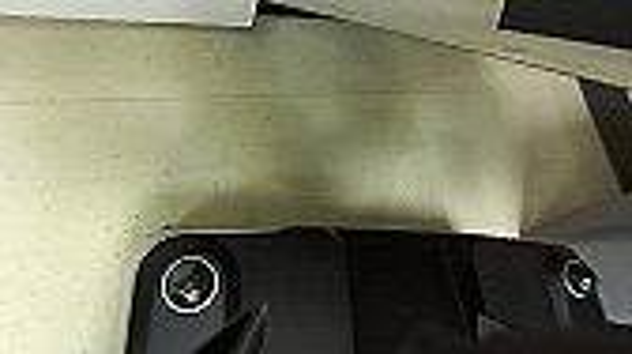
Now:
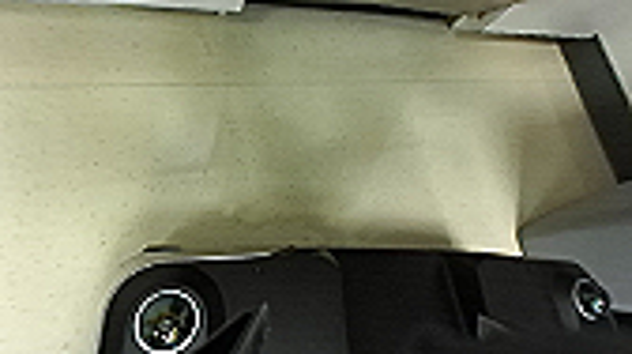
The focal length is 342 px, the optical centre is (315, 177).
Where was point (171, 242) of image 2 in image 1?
[187, 222]
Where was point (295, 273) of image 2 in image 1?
[303, 246]
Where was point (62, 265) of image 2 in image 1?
[84, 242]
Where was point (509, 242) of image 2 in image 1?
[508, 230]
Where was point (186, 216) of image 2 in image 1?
[199, 199]
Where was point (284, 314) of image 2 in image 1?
[293, 283]
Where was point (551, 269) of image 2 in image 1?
[542, 251]
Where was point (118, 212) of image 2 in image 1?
[135, 194]
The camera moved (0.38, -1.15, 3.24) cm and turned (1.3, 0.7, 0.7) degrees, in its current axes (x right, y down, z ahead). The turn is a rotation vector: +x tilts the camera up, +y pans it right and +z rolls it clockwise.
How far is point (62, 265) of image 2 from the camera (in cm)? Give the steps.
Match in image 1: (84, 242)
Lens distortion: small
With the camera's turn undone = (84, 242) rotated by (-1.3, -0.7, -0.7) degrees = (78, 254)
Shift in x = 78 - 62 = 16 px
Pixels from centre = 78 - 315 = -237 px
Depth = (focal length × move right - pixels from centre × move ahead) / shift = (342 × 0.38 - (-237) × 3.24) / 16 = (129.96 - (-767.88)) / 16 = 897.84 / 16 = 56.1 cm
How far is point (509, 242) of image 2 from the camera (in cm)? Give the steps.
Match in image 1: (508, 230)
Lens distortion: small
With the camera's turn undone = (508, 230) rotated by (-1.3, -0.7, -0.7) degrees = (504, 235)
Shift in y = 235 - 242 = -7 px, too small to triangulate
Depth by eye ≈ 87.1 cm
